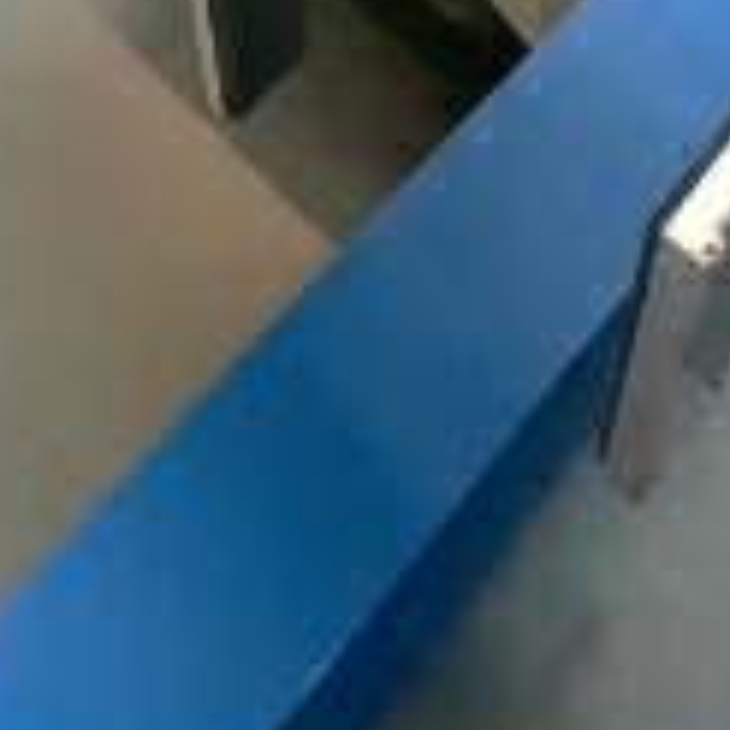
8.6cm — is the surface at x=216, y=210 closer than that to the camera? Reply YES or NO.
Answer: NO
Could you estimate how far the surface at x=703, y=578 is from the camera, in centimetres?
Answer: 16.5cm from the camera.
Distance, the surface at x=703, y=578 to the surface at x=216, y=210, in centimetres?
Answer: About 11.4cm, straight-line.
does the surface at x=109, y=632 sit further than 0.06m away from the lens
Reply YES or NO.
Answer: YES
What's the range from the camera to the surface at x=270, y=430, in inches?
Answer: Estimated at 5.4in.
